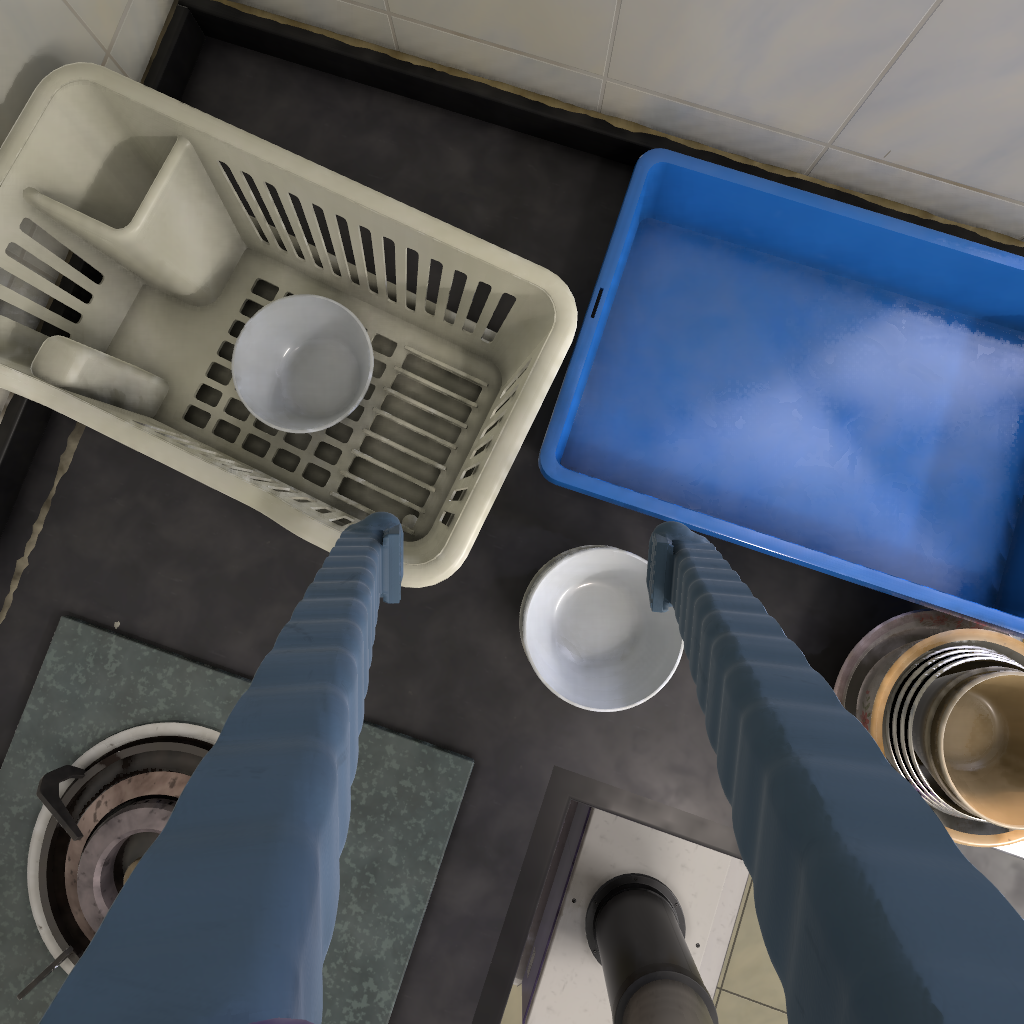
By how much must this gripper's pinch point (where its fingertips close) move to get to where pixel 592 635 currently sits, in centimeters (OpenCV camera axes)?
(5.8, 7.4, 11.2)

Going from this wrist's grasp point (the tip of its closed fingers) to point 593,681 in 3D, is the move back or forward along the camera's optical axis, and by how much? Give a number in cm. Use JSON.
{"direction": "forward", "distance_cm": 9.3}

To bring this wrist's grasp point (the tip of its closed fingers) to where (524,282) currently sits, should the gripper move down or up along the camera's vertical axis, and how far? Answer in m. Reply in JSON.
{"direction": "up", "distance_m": 0.194}

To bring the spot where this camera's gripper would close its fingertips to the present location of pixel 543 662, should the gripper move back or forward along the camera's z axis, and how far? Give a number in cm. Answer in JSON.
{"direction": "forward", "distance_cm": 8.2}

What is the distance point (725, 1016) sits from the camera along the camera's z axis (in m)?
1.21

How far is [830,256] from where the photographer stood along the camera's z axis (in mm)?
482

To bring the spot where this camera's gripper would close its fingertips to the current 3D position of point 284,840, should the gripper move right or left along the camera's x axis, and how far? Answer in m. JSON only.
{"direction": "left", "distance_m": 0.038}

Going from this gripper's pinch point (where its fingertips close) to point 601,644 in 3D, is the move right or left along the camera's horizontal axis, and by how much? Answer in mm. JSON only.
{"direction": "right", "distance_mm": 65}

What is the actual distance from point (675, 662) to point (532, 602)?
0.371 ft

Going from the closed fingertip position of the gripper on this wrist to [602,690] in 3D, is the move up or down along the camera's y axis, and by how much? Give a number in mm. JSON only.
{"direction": "down", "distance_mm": 109}

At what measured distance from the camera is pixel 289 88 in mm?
524

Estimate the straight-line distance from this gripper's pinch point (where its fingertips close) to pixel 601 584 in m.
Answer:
0.14

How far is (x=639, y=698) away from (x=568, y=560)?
11.3 cm

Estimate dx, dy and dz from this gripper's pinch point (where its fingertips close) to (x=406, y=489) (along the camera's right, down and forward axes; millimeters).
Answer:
(-110, -49, 186)

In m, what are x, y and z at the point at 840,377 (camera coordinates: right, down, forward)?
(0.319, -0.131, 0.491)

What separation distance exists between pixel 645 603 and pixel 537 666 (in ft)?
0.33

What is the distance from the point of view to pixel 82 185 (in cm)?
41.9

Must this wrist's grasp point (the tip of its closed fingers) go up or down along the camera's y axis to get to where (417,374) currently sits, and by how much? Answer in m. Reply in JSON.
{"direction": "up", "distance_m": 0.162}

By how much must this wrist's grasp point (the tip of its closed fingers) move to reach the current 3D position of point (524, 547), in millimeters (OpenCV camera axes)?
(4, 7, 183)

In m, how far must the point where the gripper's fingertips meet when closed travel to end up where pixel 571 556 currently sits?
0.08
